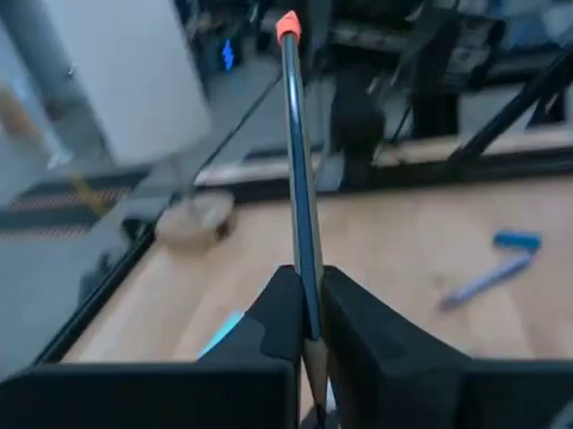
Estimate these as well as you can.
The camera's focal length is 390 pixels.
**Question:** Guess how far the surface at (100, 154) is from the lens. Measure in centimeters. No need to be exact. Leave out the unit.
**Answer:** 442

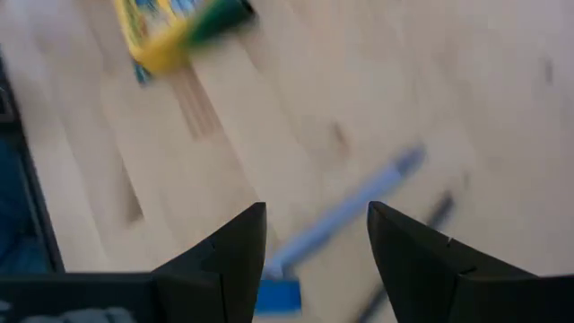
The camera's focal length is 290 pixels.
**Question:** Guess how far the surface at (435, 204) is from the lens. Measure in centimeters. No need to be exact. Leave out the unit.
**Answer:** 18

